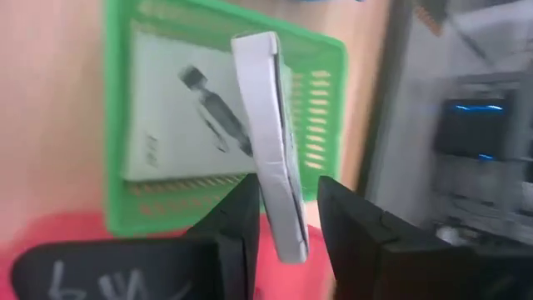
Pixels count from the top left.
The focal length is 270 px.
### What is the depth value of the flat white packet @ (271, 142) (centimetres)? Roughly is fine. Tell me briefly.
Looks like 8 centimetres.

### How far up or down in the gripper frame must the TCP shift to be aligned with the flat white packet @ (271, 142) (centimetres)? Roughly is fine. Tell me briefly.
Move 3 centimetres up.

### What lateral offset separates the flat white packet @ (271, 142) from the gripper's fingertips (centimetres)? Roughly is fine. Tell me briefly.
1 centimetre to the left, roughly.

